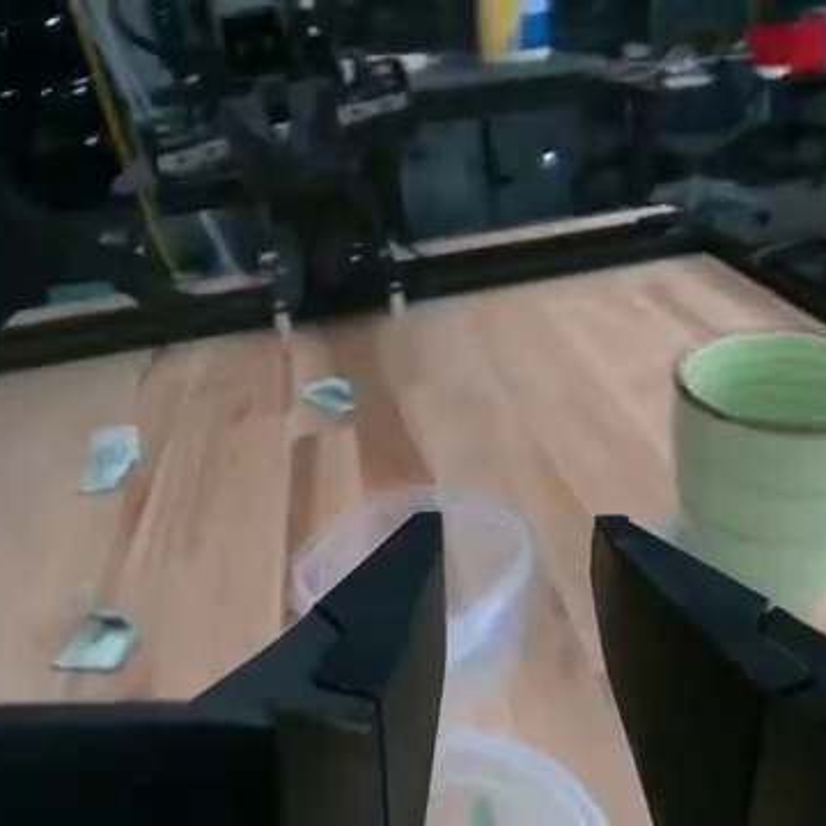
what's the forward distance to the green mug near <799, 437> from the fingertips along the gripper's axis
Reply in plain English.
The forward offset of the green mug near <799, 437> from the gripper's fingertips along the gripper's axis is 144 mm.
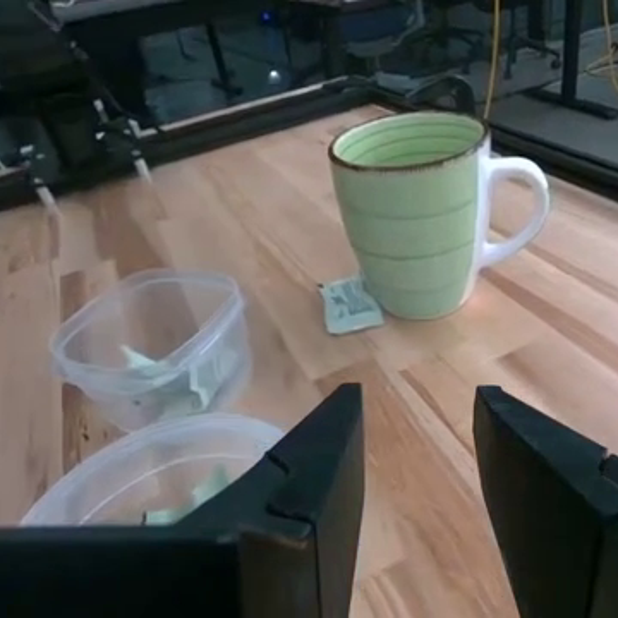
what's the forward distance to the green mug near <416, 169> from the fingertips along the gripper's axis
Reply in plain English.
The forward offset of the green mug near <416, 169> from the gripper's fingertips along the gripper's axis is 180 mm.
